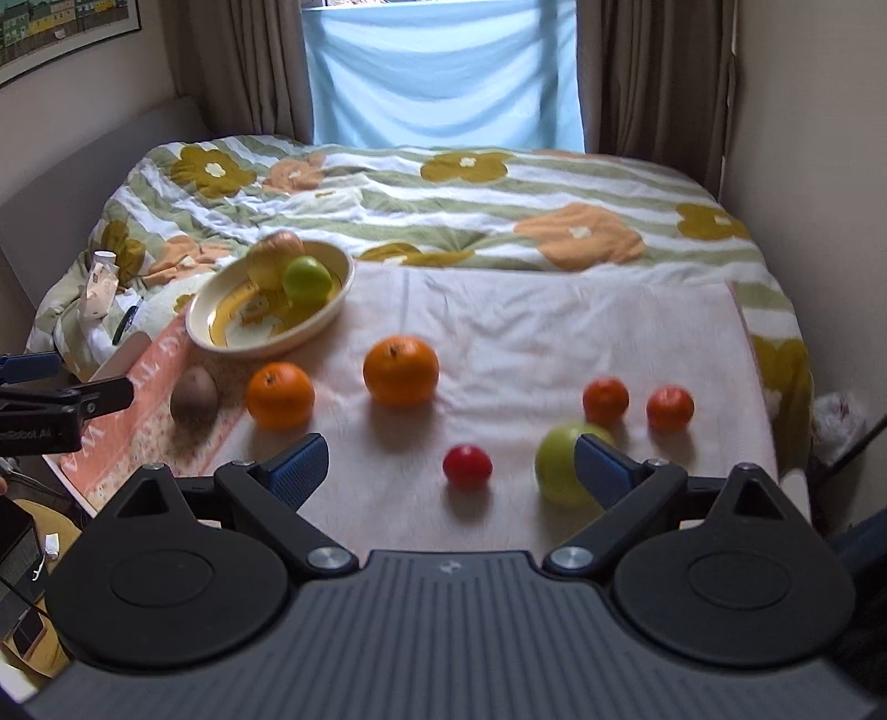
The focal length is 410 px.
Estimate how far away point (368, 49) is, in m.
1.332
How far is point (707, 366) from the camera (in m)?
0.326
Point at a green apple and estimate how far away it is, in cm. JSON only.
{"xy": [555, 468], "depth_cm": 23.9}
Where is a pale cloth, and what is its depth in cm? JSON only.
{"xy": [519, 343], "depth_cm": 37.2}
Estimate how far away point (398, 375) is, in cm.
30.4
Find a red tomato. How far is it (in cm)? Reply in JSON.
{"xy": [466, 463], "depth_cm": 26.5}
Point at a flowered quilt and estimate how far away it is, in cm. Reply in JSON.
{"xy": [189, 208], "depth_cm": 104.8}
